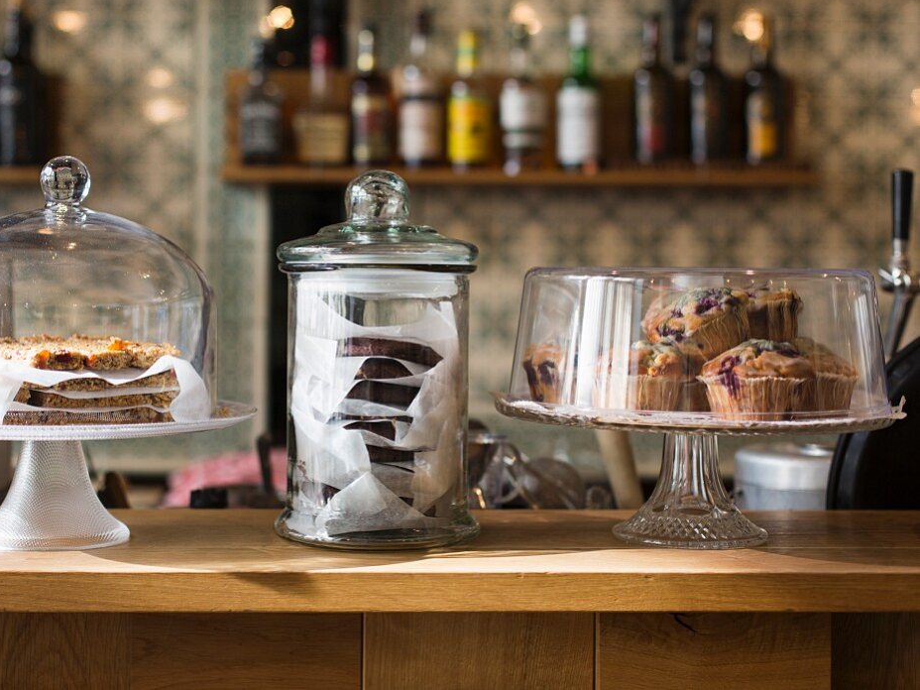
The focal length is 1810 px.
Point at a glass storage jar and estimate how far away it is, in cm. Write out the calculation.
Position in the image: (378, 377)
Edges: (375, 547), (378, 171)
Size in the image = √((378 − 375)² + (547 − 171)²) = 376 px
Real size ≈ 26.6 cm
Distance from the camera = focal length × real size ÷ size in the image = 1810 × 26.6 ÷ 376 = 128.0 cm
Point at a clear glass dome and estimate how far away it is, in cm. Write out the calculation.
Position in the image: (701, 343)
Edges: (520, 340), (880, 350)
Size in the image = √((880 − 520)² + (350 − 340)²) = 360 px
Real size ≈ 24.9 cm
Distance from the camera = focal length × real size ÷ size in the image = 1810 × 24.9 ÷ 360 = 125.2 cm
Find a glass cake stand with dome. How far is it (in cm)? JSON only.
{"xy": [57, 300], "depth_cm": 134.4}
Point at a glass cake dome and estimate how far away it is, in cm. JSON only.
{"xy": [61, 313], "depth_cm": 133.5}
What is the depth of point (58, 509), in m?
1.28
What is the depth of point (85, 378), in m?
1.25
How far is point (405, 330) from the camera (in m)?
1.27
